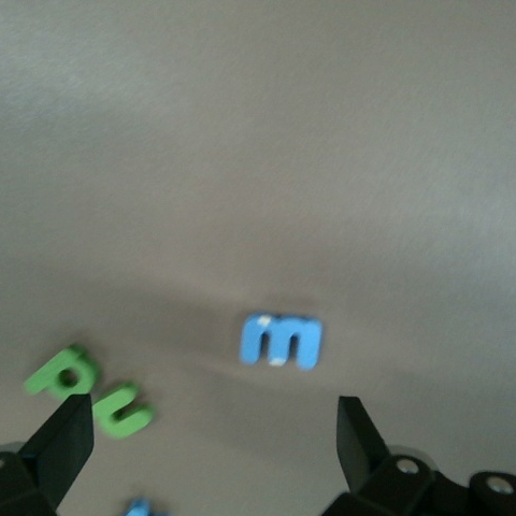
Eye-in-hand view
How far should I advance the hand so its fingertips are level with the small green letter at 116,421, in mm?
About 42 millimetres along the axis.
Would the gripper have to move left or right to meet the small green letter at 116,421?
Left for the small green letter at 116,421.
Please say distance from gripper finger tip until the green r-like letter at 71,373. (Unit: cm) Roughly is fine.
Looks like 9 centimetres.
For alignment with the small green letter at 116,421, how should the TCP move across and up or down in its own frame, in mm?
Shift 52 millimetres to the left and 21 millimetres down.
